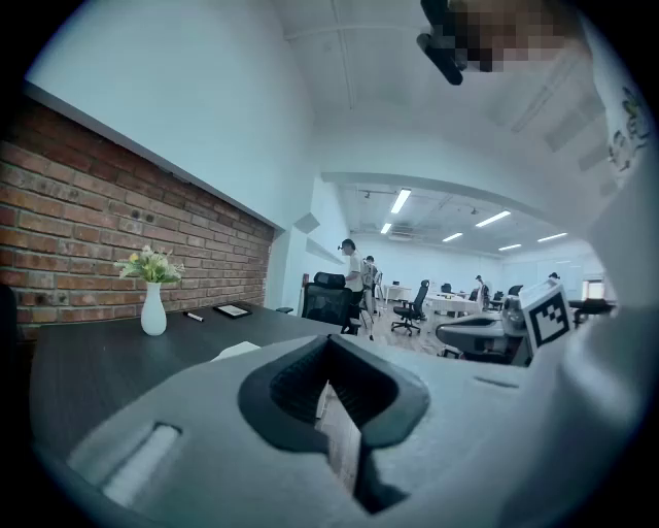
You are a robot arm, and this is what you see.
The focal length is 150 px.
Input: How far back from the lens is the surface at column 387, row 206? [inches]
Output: approximately 154.2 inches
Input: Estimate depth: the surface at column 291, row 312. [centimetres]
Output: approximately 164.4 centimetres
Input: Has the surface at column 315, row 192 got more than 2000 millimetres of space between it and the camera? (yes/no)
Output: no
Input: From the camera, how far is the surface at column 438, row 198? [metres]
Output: approximately 3.092 metres
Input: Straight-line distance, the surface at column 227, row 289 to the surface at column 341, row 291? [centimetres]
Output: approximately 111.4 centimetres
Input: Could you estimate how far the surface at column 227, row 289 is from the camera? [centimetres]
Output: approximately 99.2 centimetres
